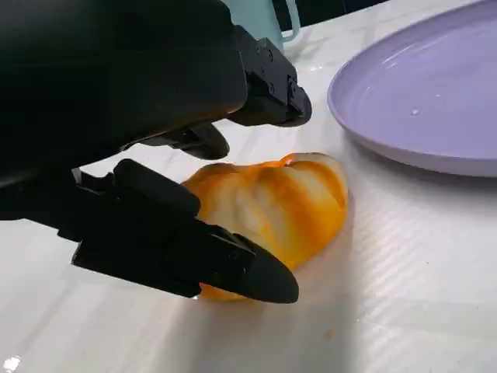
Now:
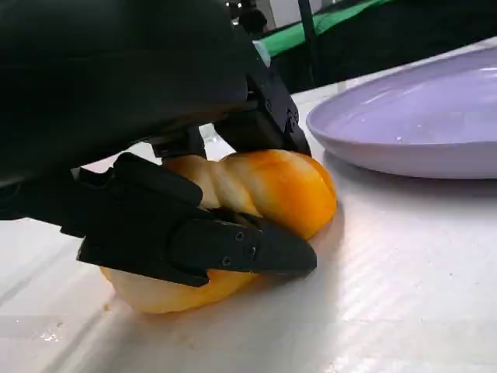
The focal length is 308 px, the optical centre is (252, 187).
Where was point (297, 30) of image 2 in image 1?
out of view
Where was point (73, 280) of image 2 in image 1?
hidden
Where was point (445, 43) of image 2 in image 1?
out of view
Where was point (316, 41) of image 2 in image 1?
out of view
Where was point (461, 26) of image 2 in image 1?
out of view
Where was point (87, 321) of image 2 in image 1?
hidden
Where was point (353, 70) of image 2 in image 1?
out of view
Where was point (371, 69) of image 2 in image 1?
out of view
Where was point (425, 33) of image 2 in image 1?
out of view
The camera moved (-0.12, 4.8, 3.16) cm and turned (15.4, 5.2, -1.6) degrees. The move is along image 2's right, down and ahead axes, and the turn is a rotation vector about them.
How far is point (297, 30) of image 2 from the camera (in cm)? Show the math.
Match in image 1: out of view, so can't triangulate
Depth: about 86.3 cm
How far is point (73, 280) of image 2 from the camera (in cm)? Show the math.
Match in image 1: hidden, so can't triangulate
Depth: about 17.5 cm
